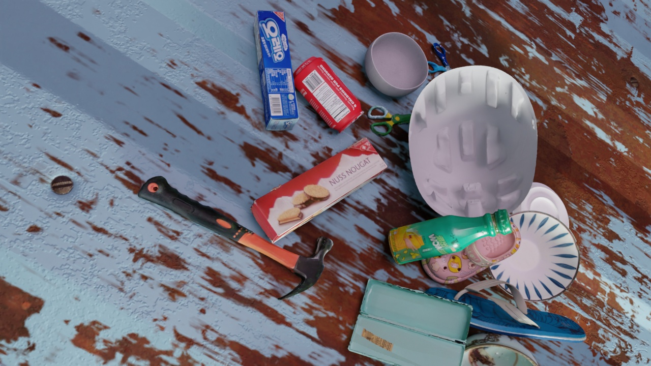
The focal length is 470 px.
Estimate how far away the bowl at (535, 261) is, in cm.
94.1
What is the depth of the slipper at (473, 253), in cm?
87.9
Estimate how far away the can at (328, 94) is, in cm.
89.5
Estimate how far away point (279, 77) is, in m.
0.853
